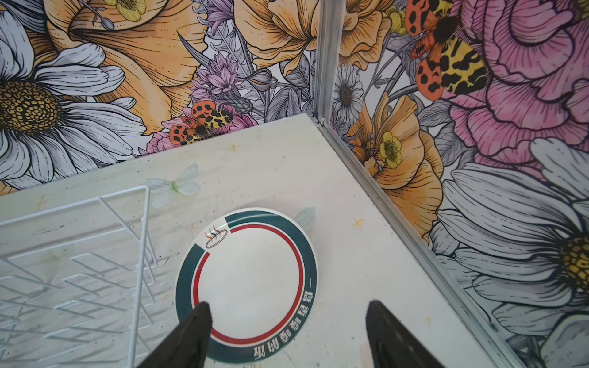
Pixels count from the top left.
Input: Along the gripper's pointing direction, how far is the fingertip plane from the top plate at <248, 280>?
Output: 140 millimeters
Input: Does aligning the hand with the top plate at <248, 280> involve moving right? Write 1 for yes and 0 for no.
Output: 0
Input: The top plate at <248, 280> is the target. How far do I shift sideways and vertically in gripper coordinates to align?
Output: 51 millimeters to the left, 135 millimeters down
